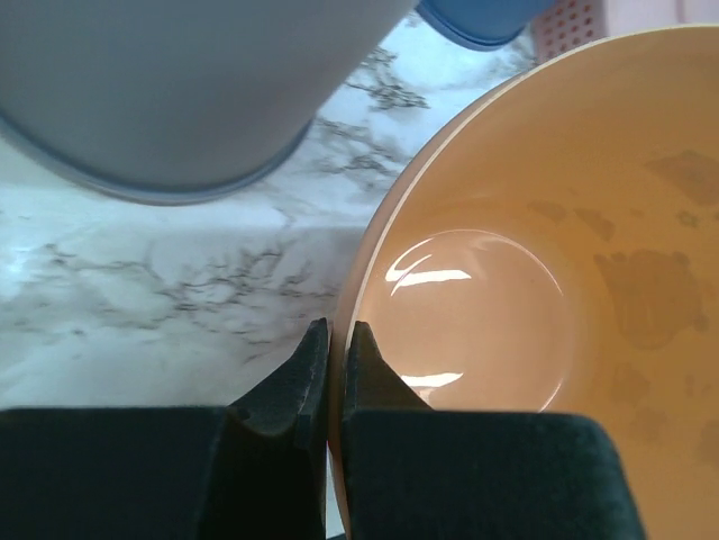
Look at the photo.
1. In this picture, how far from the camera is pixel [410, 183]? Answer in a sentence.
Pixel [410, 183] lies at roughly 123 mm from the camera.
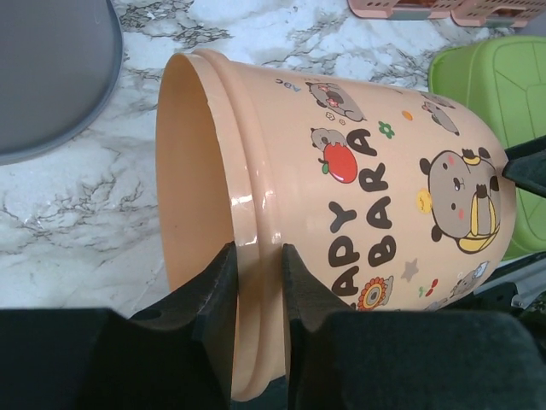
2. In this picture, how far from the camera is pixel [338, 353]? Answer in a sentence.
Pixel [338, 353] lies at roughly 34 mm from the camera.
